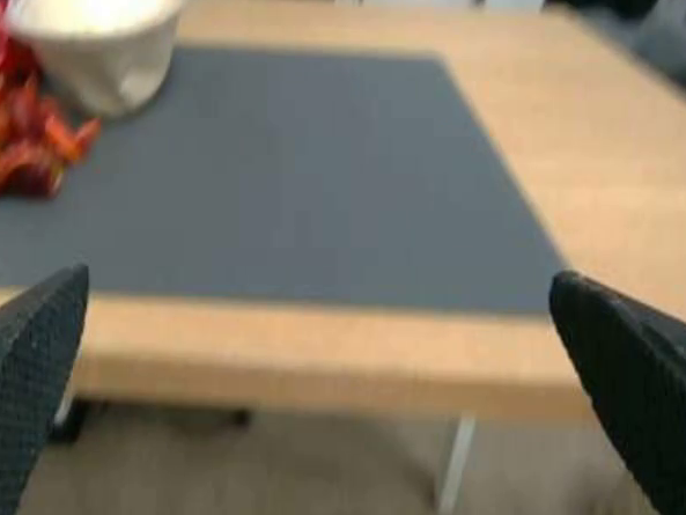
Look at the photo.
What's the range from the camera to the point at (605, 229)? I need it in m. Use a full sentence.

Relative to the camera, the point at (605, 229) sits at a depth of 0.39 metres.

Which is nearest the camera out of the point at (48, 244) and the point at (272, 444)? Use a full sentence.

Of the point at (48, 244) and the point at (272, 444), the camera is closer to the point at (48, 244).

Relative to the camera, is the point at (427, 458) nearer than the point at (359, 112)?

no

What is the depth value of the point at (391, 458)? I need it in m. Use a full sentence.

The photo places the point at (391, 458) at a depth of 1.24 metres.

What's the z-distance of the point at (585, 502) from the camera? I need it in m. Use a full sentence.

As far as I can tell, the point at (585, 502) is 1.24 metres from the camera.

